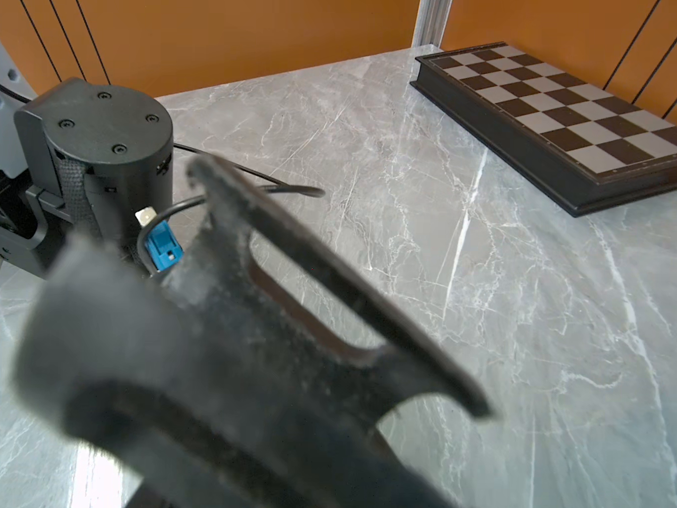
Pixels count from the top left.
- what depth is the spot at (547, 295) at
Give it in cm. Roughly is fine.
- 32 centimetres
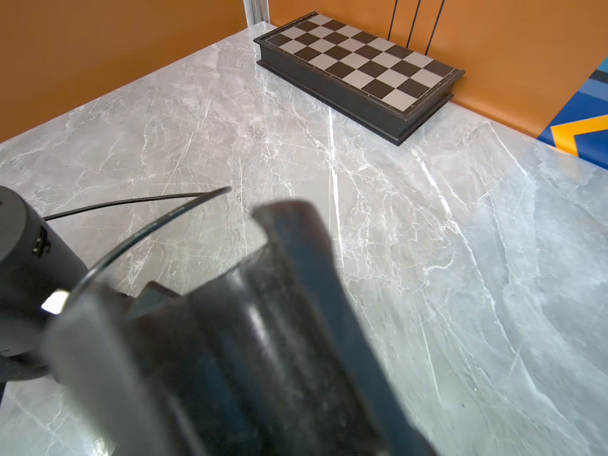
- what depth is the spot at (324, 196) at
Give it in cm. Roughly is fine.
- 31 centimetres
